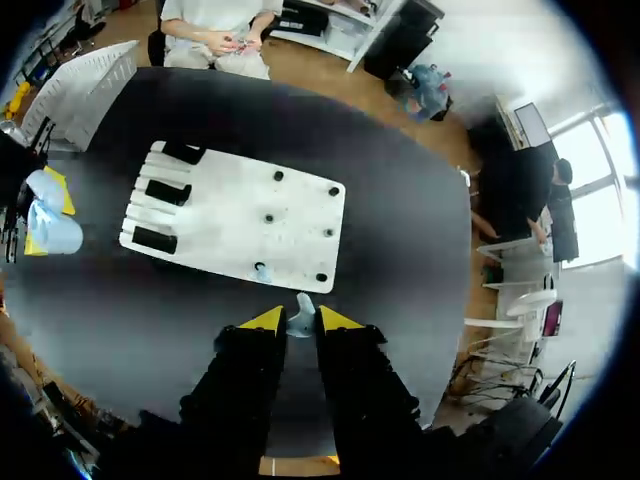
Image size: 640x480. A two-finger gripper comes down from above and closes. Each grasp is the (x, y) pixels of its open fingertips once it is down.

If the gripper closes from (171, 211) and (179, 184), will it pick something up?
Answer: Yes

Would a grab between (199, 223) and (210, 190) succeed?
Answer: No

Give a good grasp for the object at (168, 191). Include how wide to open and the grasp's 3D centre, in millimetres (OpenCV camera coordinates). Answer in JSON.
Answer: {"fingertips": [[165, 213], [176, 181]], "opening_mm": 43, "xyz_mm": [-170, -45, 220]}

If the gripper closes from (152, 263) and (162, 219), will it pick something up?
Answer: Yes

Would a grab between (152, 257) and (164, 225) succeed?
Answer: Yes

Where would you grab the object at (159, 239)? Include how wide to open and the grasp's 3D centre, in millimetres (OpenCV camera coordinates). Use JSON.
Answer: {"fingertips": [[155, 258], [163, 224]], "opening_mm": 42, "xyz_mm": [-178, 10, 207]}

